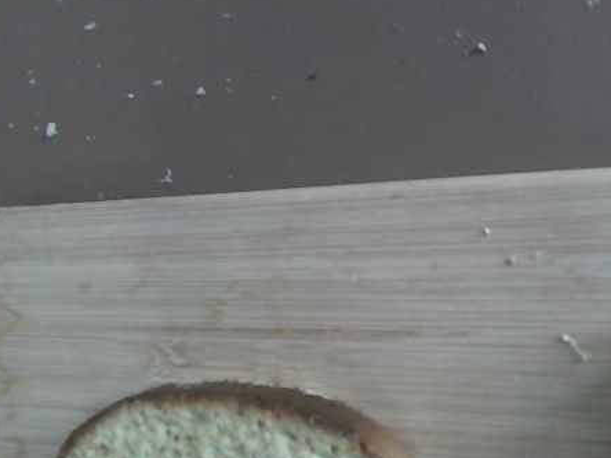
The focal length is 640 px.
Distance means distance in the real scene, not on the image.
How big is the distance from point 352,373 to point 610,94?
98 mm

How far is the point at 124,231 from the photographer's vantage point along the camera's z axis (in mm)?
194

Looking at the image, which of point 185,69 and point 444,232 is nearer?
point 444,232

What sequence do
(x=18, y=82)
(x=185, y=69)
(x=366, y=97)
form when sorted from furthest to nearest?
(x=18, y=82), (x=185, y=69), (x=366, y=97)

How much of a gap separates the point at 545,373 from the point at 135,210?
0.123m

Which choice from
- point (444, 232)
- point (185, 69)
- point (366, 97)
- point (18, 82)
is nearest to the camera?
point (444, 232)

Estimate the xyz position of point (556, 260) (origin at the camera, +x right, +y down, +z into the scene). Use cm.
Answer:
(6.0, 0.7, 14.8)

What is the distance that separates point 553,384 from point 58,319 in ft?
0.481

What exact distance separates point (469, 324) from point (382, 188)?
41 mm

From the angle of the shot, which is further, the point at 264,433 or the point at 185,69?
the point at 185,69

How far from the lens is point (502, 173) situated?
16.9 centimetres

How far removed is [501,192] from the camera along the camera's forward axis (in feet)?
0.501

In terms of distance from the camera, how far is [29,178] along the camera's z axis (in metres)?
0.229

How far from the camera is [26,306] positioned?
8.18 inches

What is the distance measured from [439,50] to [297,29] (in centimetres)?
4.3

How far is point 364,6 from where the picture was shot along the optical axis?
18.3 centimetres

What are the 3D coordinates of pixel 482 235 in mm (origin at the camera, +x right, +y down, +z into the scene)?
(44, 1, 154)

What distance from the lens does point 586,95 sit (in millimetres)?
161

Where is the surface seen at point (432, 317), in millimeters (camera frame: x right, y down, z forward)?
(32, 23, 159)

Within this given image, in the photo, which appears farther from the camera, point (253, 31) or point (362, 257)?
point (253, 31)

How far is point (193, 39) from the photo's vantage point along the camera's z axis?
20.4 cm

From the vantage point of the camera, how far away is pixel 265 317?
0.177 m

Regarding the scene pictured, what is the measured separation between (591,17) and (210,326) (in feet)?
0.432
